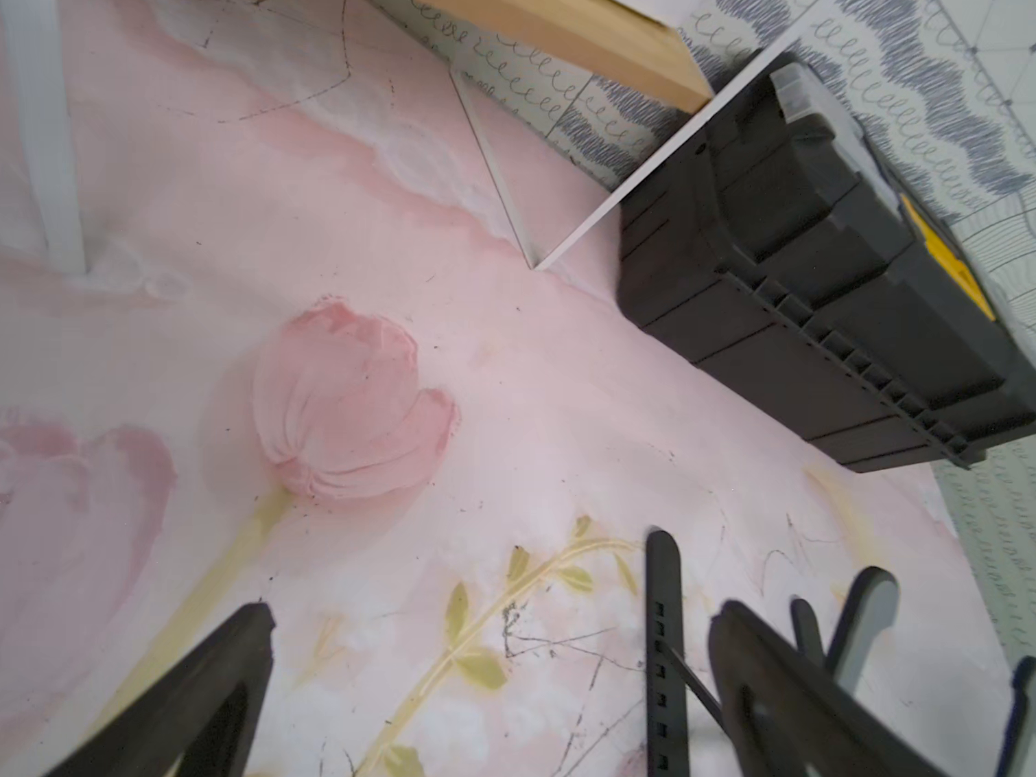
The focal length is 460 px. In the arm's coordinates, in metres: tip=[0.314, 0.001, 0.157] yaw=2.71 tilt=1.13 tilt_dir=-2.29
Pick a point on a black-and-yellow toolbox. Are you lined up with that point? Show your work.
Black-and-yellow toolbox: at (796, 272)
Spot straight below the gripper: (324, 661)
Gap right in the picture ≈ 0.262 m
Gap up in the picture ≈ 0.230 m
Picture right, in the arm's axes = (cos(yaw), sin(yaw)) = (cos(2.71), sin(2.71)) = (-0.908, 0.418)
Picture up, in the arm's axes = (-sin(yaw), cos(yaw)) = (-0.418, -0.908)
Move = gap right × picture right + gap up × picture up = 0.262 × (-0.908, 0.418) + 0.230 × (-0.418, -0.908) = (-0.334, -0.099) m
New position = tip + move = (0.314, 0.001) + (-0.334, -0.099) = (-0.020, -0.098) m
Distance to move = √((-0.334)² + (-0.099)²) = 0.348 m
Lined up (within 0.02 m)? 0.348 ≥ 0.02, so no
